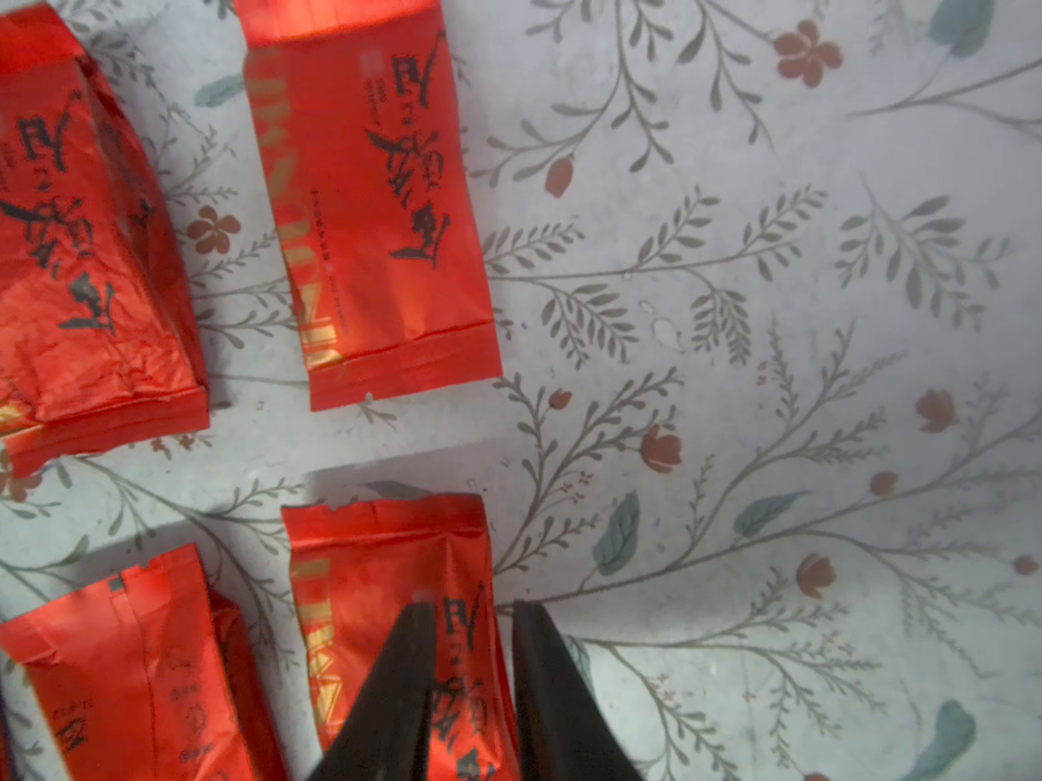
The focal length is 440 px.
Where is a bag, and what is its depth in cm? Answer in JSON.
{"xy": [349, 79], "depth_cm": 11.2}
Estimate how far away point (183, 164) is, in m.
0.13
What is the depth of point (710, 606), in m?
0.13
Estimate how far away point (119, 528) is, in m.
0.13
